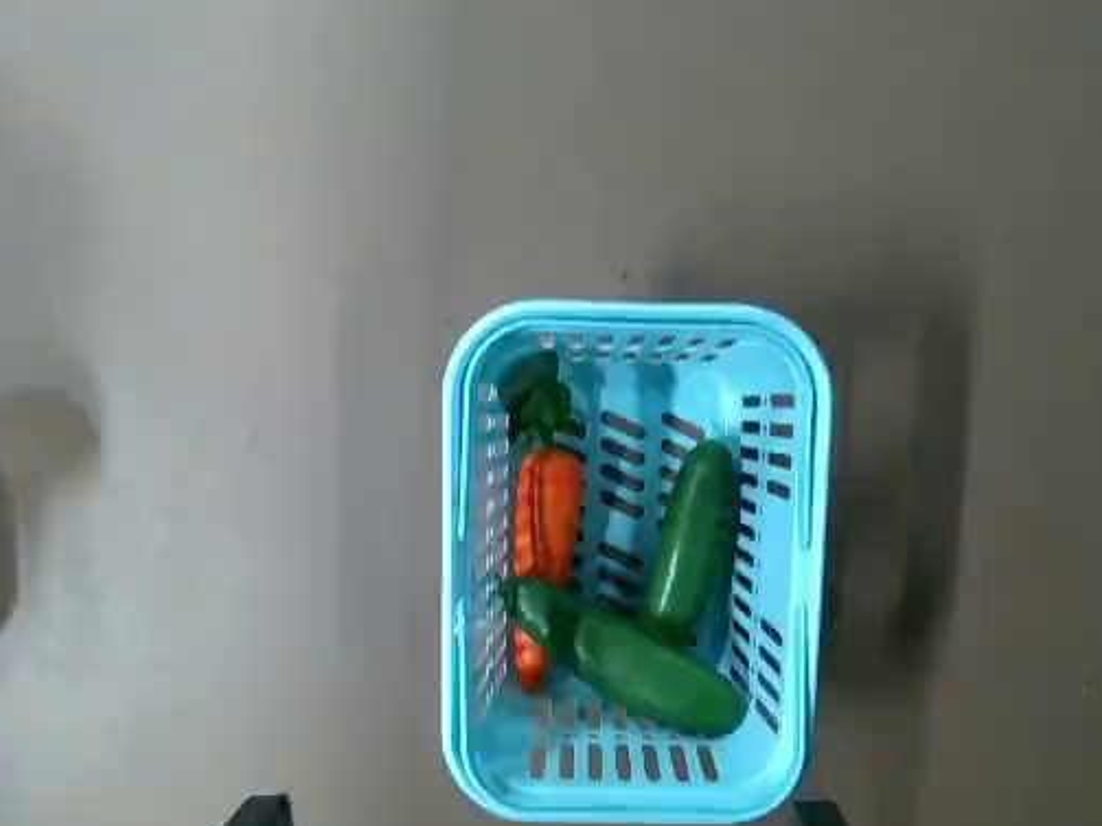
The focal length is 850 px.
The real-world width of the light-blue shopping basket near (469, 572) is close to 20 cm.
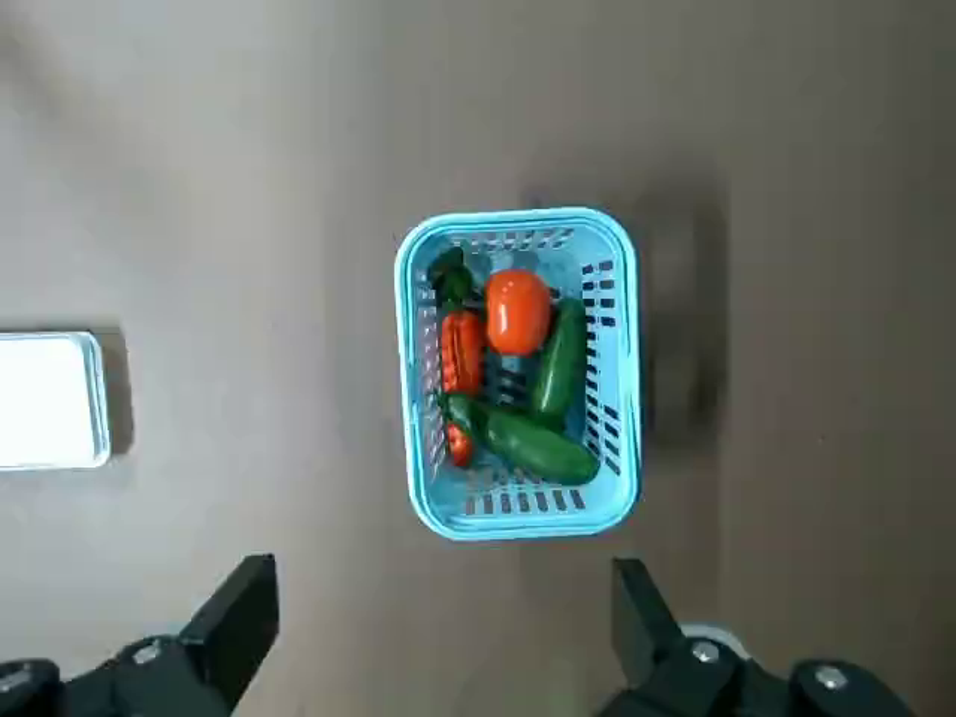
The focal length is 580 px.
The real-world width of the tomato near (519, 309) is close to 6 cm.
